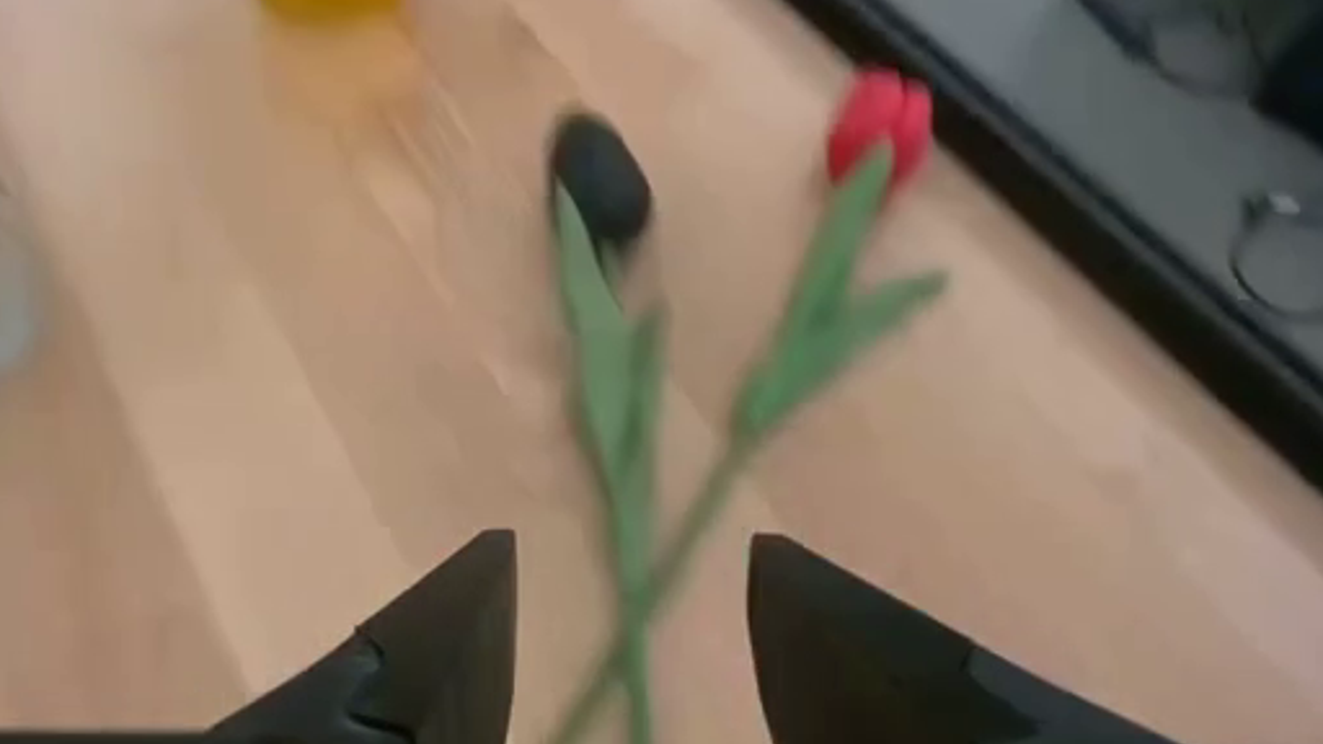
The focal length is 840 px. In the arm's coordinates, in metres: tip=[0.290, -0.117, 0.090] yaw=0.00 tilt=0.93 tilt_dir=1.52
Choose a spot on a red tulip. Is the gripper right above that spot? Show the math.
Red tulip: pixel (885, 114)
Spot straight below the gripper: (576, 727)
Offset right in the picture ≈ 0.102 m
Offset up in the picture ≈ 0.192 m
Picture right, in the arm's axes = (cos(yaw), sin(yaw)) = (cos(0.00), sin(0.00)) = (1.000, 0.000)
Picture up, in the arm's axes = (-sin(yaw), cos(yaw)) = (0.000, 1.000)
Move = offset right × picture right + offset up × picture up = 0.102 × (1.000, 0.000) + 0.192 × (0.000, 1.000) = (0.102, 0.192) m
Target = tip + move = (0.290, -0.117) + (0.102, 0.192) = (0.392, 0.075) m
Length of the move = √(0.102² + 0.192²) = 0.217 m
Lined up (within 0.02 m)? 0.217 ≥ 0.02, so no
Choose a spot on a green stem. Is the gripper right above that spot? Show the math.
Green stem: pixel (667, 579)
Spot straight below the gripper: (576, 727)
Offset right in the picture ≈ 0.024 m
Offset up in the picture ≈ 0.037 m
Picture right, in the arm's axes = (cos(yaw), sin(yaw)) = (cos(0.00), sin(0.00)) = (1.000, 0.000)
Picture up, in the arm's axes = (-sin(yaw), cos(yaw)) = (0.000, 1.000)
Move = offset right × picture right + offset up × picture up = 0.024 × (1.000, 0.000) + 0.037 × (0.000, 1.000) = (0.024, 0.037) m
Target = tip + move = (0.290, -0.117) + (0.024, 0.037) = (0.314, -0.080) m
Length of the move = √(0.024² + 0.037²) = 0.044 m
Lined up (within 0.02 m)? 0.044 ≥ 0.02, so no
